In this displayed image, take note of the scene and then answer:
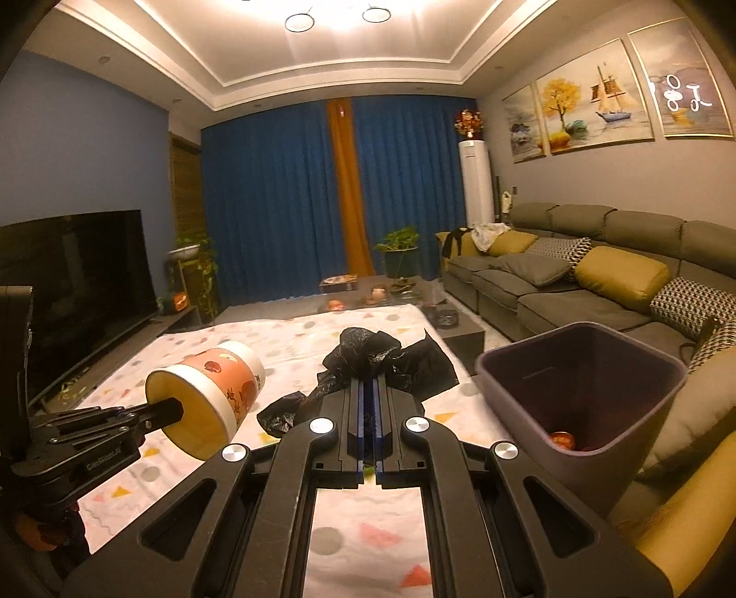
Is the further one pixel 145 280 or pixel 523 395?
pixel 145 280

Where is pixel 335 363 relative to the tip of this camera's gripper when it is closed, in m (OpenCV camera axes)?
(-0.015, -0.009, -0.005)

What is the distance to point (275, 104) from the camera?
2.746m

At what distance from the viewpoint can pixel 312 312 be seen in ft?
9.473

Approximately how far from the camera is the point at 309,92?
2.618 m

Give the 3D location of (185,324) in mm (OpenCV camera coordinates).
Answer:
(-1487, 187, 2000)

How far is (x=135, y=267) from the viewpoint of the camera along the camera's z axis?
1.573 m

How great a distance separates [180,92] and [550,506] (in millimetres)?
3249

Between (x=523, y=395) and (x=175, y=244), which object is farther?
(x=175, y=244)

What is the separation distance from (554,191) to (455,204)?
143.3 cm

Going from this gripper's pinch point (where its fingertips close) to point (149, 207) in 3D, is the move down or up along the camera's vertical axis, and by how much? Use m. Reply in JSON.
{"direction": "up", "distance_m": 0.881}

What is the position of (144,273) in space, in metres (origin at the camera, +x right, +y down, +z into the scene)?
(-1.692, -0.216, 1.681)

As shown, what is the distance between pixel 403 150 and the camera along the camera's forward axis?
3.155 meters

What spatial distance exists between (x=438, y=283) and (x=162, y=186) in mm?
3235

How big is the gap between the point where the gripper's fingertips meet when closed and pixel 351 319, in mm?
565

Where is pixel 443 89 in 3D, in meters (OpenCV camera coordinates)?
(0.966, -2.663, 2.754)

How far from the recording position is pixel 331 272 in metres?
3.465

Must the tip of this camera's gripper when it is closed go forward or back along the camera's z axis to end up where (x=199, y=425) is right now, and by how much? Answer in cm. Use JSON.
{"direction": "forward", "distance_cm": 2.6}

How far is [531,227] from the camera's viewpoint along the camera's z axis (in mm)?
2333

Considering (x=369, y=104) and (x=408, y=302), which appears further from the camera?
(x=369, y=104)

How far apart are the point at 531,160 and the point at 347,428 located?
3.201 m

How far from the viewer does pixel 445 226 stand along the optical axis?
3.433m

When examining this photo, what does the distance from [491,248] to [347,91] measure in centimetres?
248.6

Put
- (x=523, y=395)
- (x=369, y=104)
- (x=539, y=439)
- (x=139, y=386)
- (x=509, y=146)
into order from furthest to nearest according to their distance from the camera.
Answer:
(x=369, y=104), (x=509, y=146), (x=139, y=386), (x=523, y=395), (x=539, y=439)

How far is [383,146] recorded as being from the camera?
312.7 centimetres

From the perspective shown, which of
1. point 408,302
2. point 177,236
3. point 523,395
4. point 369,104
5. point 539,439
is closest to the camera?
point 539,439
